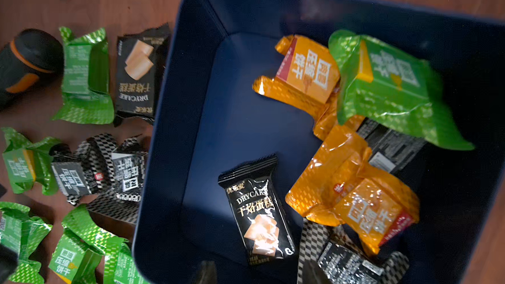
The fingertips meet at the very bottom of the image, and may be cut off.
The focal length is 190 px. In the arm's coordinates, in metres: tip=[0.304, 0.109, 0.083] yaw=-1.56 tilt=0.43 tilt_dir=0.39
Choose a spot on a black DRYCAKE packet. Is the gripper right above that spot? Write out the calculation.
Black DRYCAKE packet: at (259, 213)
Going straight down, the gripper lands at: (276, 226)
Offset right in the picture ≈ -0.014 m
Offset up in the picture ≈ 0.009 m
Picture right, in the arm's axes = (cos(yaw), sin(yaw)) = (cos(-1.56), sin(-1.56)) = (0.011, -1.000)
Picture up, in the arm's axes = (-sin(yaw), cos(yaw)) = (1.000, 0.011)
Move = offset right × picture right + offset up × picture up = -0.014 × (0.011, -1.000) + 0.009 × (1.000, 0.011) = (0.009, 0.014) m
Goal = tip + move = (0.304, 0.109) + (0.009, 0.014) = (0.313, 0.123) m
Distance to move = √(0.009² + 0.014²) = 0.017 m
Lined up (within 0.02 m)? 0.017 < 0.02, so yes
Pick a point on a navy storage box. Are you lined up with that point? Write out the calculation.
Navy storage box: at (220, 126)
Going straight down, the gripper lands at: (276, 226)
Offset right in the picture ≈ -0.051 m
Offset up in the picture ≈ 0.077 m
Picture right, in the arm's axes = (cos(yaw), sin(yaw)) = (cos(-1.56), sin(-1.56)) = (0.011, -1.000)
Picture up, in the arm's axes = (-sin(yaw), cos(yaw)) = (1.000, 0.011)
Move = offset right × picture right + offset up × picture up = -0.051 × (0.011, -1.000) + 0.077 × (1.000, 0.011) = (0.076, 0.052) m
Goal = tip + move = (0.304, 0.109) + (0.076, 0.052) = (0.380, 0.161) m
Distance to move = √(0.076² + 0.052²) = 0.092 m
Lined up (within 0.02 m)? 0.092 ≥ 0.02, so no
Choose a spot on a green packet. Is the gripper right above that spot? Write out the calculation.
Green packet: at (390, 84)
Going straight down, the gripper lands at: (276, 226)
Offset right in the picture ≈ 0.066 m
Offset up in the picture ≈ 0.092 m
Picture right, in the arm's axes = (cos(yaw), sin(yaw)) = (cos(-1.56), sin(-1.56)) = (0.011, -1.000)
Picture up, in the arm's axes = (-sin(yaw), cos(yaw)) = (1.000, 0.011)
Move = offset right × picture right + offset up × picture up = 0.066 × (0.011, -1.000) + 0.092 × (1.000, 0.011) = (0.093, -0.065) m
Goal = tip + move = (0.304, 0.109) + (0.093, -0.065) = (0.397, 0.044) m
Distance to move = √(0.093² + (-0.065)²) = 0.113 m
Lined up (within 0.02 m)? 0.113 ≥ 0.02, so no
